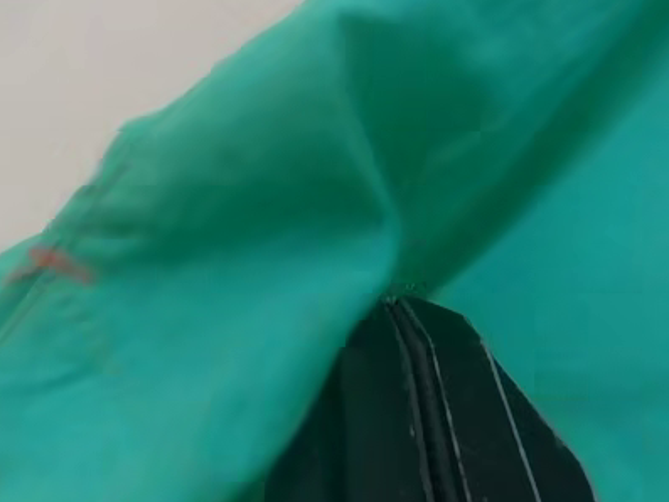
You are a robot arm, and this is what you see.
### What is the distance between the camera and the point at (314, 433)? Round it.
around 0.06 meters

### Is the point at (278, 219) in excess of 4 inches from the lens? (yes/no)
no

